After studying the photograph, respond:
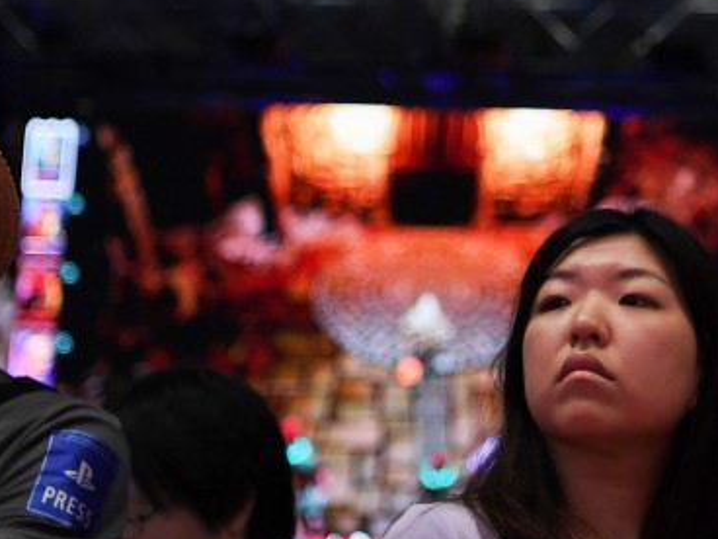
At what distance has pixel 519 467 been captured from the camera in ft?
7.34

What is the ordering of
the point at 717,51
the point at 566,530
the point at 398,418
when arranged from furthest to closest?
the point at 717,51 > the point at 398,418 > the point at 566,530

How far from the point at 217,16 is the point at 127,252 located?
2227 millimetres

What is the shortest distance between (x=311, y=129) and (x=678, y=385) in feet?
22.9

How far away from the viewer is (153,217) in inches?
359

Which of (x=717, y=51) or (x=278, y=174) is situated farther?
(x=717, y=51)

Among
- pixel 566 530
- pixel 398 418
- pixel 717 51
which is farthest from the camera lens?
pixel 717 51

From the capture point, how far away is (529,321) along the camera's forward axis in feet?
7.53

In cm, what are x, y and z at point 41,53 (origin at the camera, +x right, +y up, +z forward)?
(-124, 85, 859)

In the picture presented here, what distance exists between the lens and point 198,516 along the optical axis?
311 centimetres

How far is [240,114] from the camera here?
920 cm

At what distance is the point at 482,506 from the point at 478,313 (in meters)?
6.71

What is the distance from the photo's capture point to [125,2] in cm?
1082

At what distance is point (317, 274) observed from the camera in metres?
9.01

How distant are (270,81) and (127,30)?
2.95 m

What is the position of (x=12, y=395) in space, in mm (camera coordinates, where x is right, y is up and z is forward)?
(-382, -140, 2418)

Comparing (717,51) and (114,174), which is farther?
(717,51)

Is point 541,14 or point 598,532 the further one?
point 541,14

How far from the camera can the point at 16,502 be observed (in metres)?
2.25

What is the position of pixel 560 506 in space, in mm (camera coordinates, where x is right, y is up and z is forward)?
(209, -246, 2213)

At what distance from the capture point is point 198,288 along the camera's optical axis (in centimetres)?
905

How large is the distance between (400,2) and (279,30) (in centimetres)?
84

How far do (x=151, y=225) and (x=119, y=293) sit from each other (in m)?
0.31
